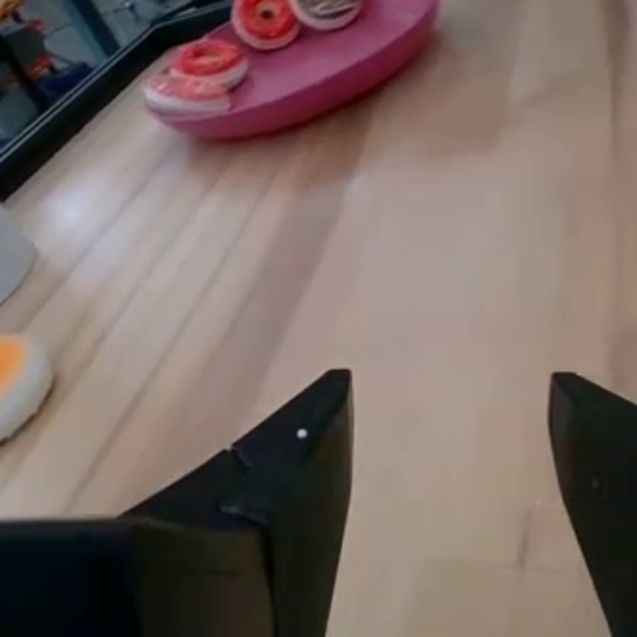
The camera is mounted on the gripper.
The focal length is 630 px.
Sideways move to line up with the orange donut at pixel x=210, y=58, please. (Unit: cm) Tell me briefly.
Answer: Approximately 13.7 cm to the left.
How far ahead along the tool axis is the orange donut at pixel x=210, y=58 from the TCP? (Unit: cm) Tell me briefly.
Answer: 35.0 cm more.
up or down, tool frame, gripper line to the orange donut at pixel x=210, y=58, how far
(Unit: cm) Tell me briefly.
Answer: Shift 6.4 cm up to line up.
